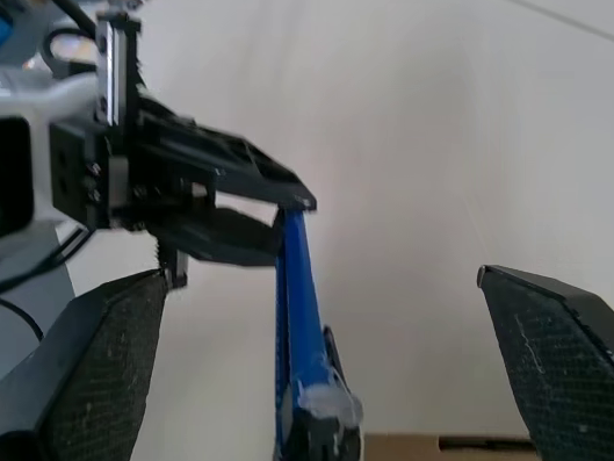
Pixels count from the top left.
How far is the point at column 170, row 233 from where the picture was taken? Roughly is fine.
154 millimeters.
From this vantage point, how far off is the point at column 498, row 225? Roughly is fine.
240 millimeters.
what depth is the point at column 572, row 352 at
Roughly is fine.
69 millimeters.
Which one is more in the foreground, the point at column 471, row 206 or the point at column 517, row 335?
The point at column 517, row 335.
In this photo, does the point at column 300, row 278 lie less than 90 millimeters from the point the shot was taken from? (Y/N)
N.
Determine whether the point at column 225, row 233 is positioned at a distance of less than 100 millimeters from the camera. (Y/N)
N.
